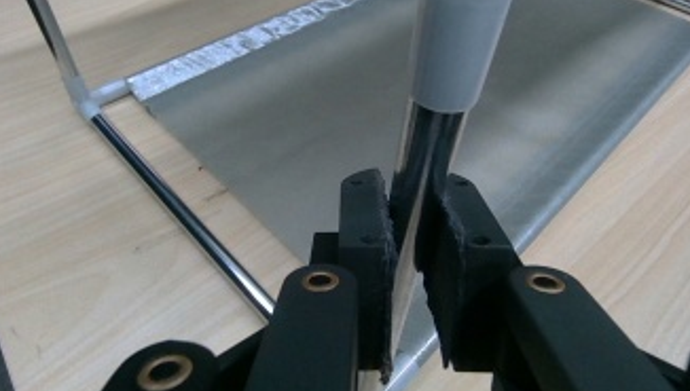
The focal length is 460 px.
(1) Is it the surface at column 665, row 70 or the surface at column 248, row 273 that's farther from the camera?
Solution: surface at column 665, row 70
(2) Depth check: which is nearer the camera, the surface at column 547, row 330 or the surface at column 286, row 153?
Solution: surface at column 547, row 330
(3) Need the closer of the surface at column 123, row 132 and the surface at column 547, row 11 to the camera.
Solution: surface at column 123, row 132
